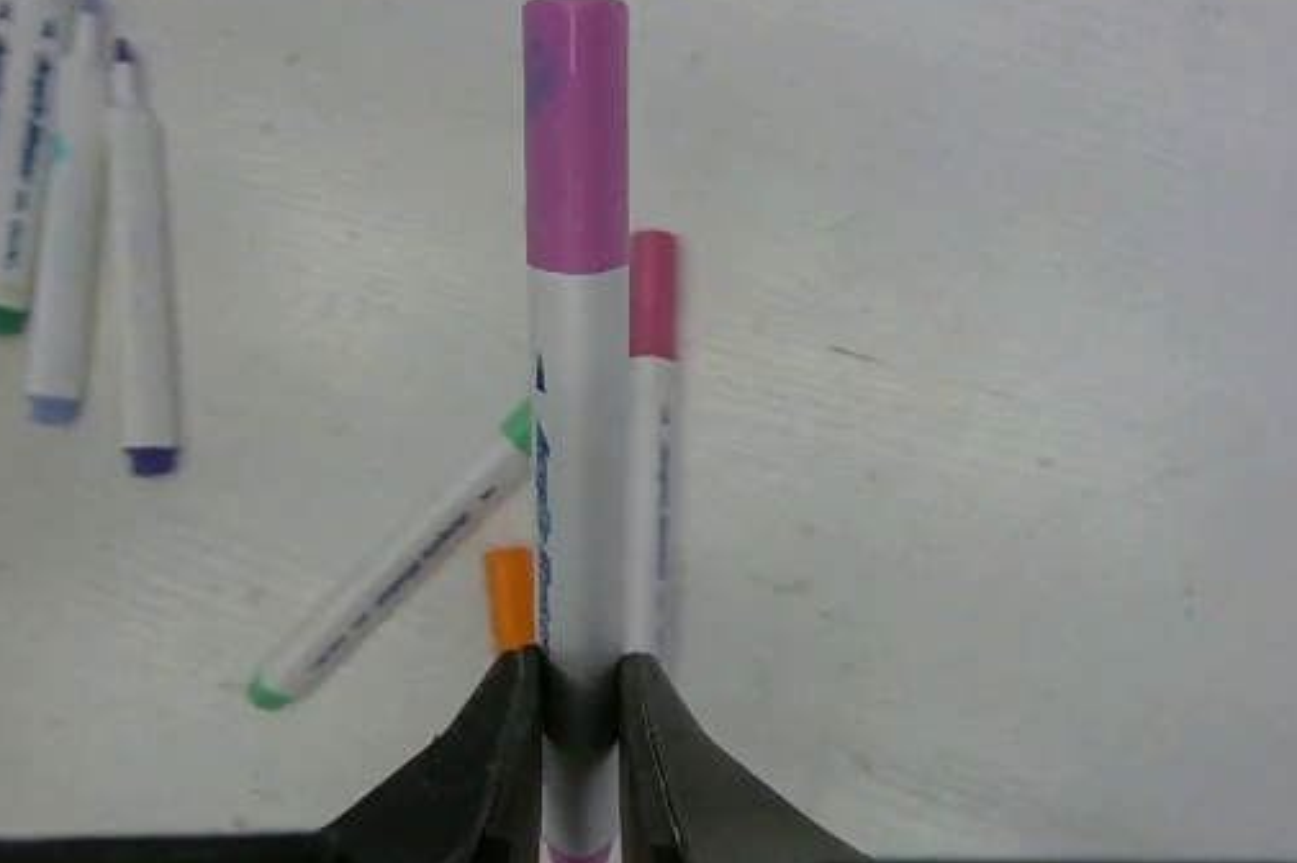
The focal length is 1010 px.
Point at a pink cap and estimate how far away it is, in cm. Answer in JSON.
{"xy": [576, 37], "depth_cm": 11.0}
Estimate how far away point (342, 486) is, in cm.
25.8
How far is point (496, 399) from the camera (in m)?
0.253
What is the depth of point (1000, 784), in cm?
24.1
